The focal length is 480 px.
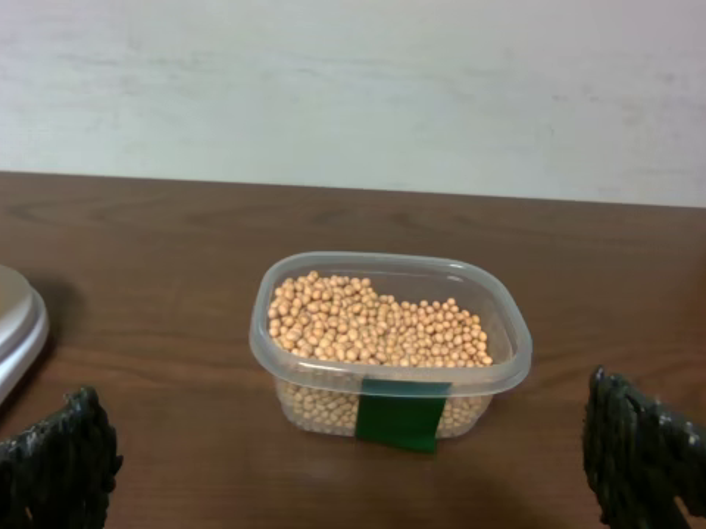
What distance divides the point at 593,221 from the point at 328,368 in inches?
19.26

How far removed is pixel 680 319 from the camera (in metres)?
0.438

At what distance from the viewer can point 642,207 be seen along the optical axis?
65.4 cm

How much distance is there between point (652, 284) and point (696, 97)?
27.6cm

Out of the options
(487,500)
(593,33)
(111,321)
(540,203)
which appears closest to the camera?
(487,500)

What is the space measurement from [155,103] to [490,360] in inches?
18.85

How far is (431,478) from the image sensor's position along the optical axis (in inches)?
10.91

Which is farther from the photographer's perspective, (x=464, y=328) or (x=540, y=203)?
(x=540, y=203)

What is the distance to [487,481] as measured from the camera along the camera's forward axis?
27.9cm

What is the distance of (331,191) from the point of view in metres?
0.612

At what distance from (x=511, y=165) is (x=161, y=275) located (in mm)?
449

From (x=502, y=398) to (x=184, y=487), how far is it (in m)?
0.213

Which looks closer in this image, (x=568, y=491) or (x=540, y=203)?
(x=568, y=491)

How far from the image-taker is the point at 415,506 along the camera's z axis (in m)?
0.261

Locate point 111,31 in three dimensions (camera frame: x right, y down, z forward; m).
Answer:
(-0.267, -0.257, 0.511)

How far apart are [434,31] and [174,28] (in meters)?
0.289

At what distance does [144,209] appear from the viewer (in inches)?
20.81

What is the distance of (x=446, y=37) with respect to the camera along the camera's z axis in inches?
21.20

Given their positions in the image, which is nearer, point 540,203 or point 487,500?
point 487,500

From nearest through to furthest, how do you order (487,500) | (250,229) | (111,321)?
(487,500) < (111,321) < (250,229)

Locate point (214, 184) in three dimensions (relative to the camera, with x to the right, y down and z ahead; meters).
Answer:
(-0.178, -0.103, 0.604)

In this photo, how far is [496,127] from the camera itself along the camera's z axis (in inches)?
23.47

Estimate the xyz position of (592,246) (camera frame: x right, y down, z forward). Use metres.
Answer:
(0.270, -0.021, 0.548)
